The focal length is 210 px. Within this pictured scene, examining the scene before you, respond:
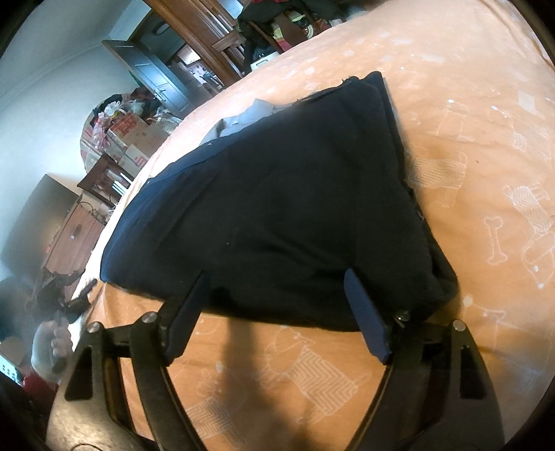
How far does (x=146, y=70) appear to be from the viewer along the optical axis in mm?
1768

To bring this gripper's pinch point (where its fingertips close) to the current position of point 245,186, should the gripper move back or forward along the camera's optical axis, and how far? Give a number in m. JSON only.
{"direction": "forward", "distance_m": 0.065}

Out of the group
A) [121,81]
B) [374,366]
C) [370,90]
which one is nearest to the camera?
[374,366]

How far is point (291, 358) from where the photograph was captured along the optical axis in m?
0.092

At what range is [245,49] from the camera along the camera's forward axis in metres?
1.196

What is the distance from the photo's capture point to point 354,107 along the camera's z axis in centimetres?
17.6

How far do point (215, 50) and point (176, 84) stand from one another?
3.463 ft

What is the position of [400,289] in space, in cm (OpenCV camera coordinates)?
(6.0, 3.1, 8.3)

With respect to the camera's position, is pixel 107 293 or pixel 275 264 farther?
pixel 107 293

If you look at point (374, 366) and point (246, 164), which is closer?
point (374, 366)

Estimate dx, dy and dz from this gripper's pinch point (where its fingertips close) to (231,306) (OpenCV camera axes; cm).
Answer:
(-2.9, 1.9, 0.3)

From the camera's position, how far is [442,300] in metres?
0.068

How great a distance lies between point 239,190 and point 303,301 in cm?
12.1

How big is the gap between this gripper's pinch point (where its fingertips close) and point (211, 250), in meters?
0.067

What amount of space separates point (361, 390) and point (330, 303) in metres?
0.050

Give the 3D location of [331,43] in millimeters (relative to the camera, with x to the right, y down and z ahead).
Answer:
(178, -539, 454)

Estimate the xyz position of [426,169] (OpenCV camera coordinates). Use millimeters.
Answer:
(101, -35, 110)

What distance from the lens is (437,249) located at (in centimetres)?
8.4

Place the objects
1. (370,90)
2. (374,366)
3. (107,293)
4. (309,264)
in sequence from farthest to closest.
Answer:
(107,293)
(370,90)
(309,264)
(374,366)

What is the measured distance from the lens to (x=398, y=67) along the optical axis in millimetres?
192

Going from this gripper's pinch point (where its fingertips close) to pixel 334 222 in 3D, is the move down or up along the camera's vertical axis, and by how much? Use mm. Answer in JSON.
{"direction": "up", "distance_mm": 37}

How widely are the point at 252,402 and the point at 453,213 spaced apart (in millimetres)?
150

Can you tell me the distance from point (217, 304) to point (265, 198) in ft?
0.291

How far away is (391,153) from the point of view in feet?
0.416

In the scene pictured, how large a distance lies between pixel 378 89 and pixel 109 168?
2.143 m

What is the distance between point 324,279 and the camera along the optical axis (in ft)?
0.370

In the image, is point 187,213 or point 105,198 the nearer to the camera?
point 187,213
